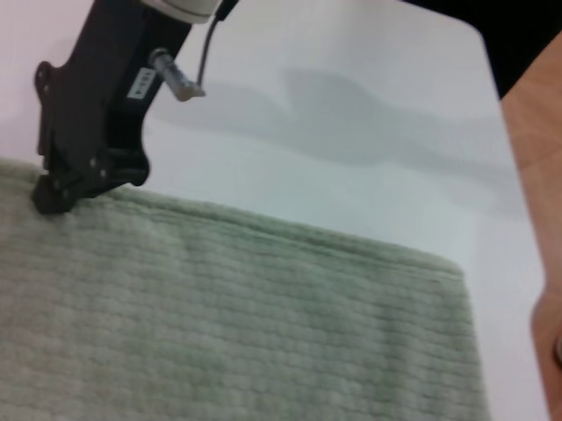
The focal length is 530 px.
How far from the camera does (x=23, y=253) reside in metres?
0.301

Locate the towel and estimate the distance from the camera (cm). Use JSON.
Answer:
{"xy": [228, 324], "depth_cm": 30.4}

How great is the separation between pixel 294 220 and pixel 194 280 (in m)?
0.092

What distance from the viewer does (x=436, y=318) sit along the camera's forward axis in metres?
0.345

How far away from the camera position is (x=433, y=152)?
0.475 m

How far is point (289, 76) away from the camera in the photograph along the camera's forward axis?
0.491 meters

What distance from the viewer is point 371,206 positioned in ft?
1.338

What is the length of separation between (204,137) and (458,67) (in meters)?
0.328

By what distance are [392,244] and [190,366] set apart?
0.164 meters

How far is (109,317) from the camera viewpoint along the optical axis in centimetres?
28.9

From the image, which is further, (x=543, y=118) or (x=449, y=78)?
(x=543, y=118)

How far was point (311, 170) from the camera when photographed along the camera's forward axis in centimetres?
41.5

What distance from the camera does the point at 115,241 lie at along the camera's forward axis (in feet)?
1.050

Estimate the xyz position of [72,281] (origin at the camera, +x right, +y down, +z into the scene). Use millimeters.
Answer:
(-112, 38, 297)

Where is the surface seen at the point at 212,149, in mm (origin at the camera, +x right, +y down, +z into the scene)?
(-47, -48, 402)

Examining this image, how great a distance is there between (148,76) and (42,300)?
0.431 ft

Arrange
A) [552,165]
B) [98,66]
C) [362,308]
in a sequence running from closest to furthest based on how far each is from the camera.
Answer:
1. [98,66]
2. [362,308]
3. [552,165]

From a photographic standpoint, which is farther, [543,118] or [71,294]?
[543,118]
